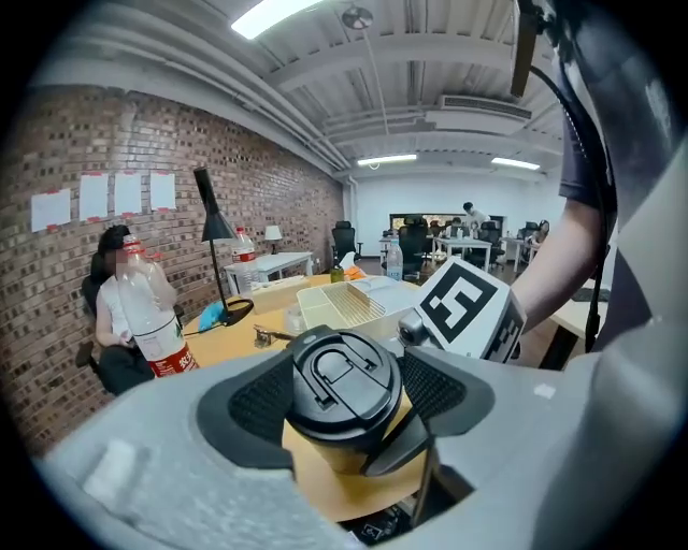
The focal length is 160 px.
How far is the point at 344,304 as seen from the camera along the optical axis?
40.1 cm

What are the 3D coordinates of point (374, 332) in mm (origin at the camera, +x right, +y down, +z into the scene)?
(50, 108, 274)

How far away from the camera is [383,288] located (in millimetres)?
513

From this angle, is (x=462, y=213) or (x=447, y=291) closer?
(x=447, y=291)

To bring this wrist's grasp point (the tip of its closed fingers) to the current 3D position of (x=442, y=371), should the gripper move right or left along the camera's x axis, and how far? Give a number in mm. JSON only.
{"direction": "right", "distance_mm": 27}

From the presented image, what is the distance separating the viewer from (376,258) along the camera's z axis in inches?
185.87

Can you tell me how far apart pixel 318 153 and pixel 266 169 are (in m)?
1.398

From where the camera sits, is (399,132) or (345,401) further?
(399,132)

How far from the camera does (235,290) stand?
1460 millimetres

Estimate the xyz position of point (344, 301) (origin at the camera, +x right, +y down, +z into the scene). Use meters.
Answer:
(-0.004, 0.076, 0.405)

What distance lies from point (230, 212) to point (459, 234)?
3216 mm

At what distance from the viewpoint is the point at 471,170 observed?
290.1cm

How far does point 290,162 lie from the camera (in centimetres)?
226.7

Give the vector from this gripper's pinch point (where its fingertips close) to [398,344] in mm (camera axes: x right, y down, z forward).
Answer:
(48, 25, 51)

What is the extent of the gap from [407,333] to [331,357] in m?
0.074

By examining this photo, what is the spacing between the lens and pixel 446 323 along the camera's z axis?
0.387ft

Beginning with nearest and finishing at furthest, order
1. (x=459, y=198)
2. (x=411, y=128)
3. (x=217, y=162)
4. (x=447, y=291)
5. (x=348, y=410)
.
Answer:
(x=348, y=410) < (x=447, y=291) < (x=217, y=162) < (x=411, y=128) < (x=459, y=198)

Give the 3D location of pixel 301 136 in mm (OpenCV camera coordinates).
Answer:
(-688, -2084, 2038)

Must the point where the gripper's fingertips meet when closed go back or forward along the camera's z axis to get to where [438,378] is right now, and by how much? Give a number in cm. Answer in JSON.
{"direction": "back", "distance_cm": 6.0}

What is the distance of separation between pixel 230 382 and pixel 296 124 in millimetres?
2718

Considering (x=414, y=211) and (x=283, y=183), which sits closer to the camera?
(x=283, y=183)

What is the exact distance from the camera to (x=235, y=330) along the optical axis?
1.441ft

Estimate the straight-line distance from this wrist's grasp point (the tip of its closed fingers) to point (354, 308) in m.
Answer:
0.257

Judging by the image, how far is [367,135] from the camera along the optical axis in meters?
2.360

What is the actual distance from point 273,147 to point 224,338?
2.533m

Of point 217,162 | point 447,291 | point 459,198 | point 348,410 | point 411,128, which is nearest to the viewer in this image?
point 348,410

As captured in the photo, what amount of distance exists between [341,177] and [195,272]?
4024mm
